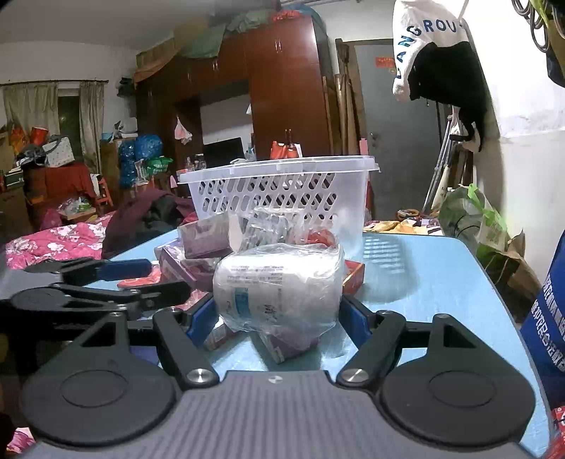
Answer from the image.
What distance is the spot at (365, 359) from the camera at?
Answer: 0.07 metres
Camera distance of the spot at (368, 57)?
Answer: 2.15 metres
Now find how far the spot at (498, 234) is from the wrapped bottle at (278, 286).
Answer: 0.94 metres
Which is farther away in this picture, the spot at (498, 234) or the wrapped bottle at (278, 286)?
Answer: The spot at (498, 234)
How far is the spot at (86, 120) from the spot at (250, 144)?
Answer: 2.45 metres
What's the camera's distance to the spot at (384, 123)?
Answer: 2.34 metres
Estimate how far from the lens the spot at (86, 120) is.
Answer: 2.69 metres
